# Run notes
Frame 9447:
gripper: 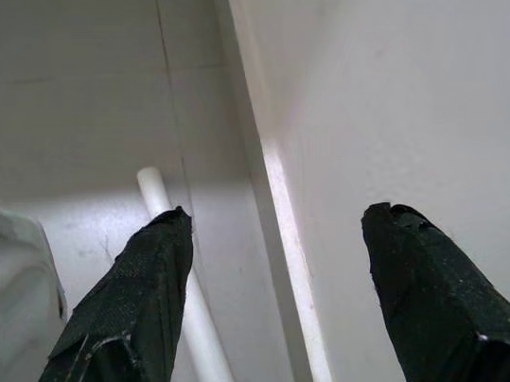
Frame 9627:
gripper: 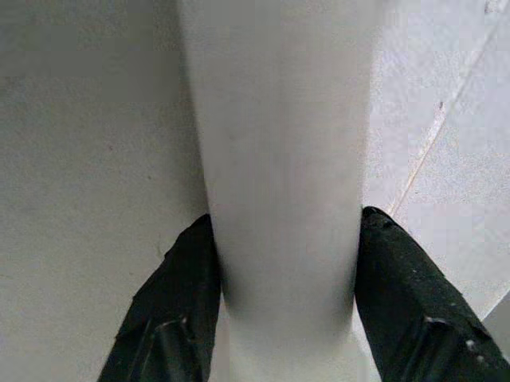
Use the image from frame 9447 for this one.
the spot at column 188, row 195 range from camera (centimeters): 52.9
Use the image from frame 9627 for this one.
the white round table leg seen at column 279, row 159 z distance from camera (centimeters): 6.1
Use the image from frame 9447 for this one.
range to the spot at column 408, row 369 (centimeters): 8.0
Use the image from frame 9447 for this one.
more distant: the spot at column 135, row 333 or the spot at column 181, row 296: spot at column 181, row 296
